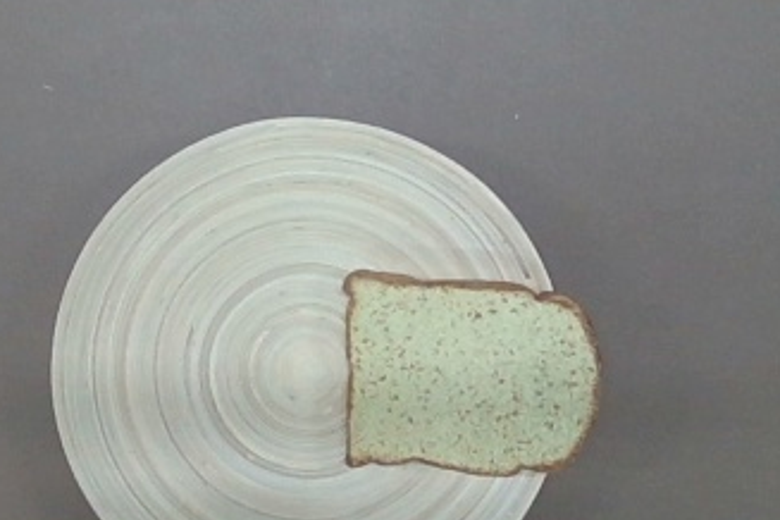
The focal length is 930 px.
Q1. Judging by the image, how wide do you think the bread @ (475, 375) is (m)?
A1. 0.139 metres

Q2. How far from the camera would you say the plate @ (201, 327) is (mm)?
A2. 558 millimetres

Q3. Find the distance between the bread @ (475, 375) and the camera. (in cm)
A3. 51.8 centimetres

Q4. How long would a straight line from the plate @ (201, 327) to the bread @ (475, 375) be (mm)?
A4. 165 millimetres

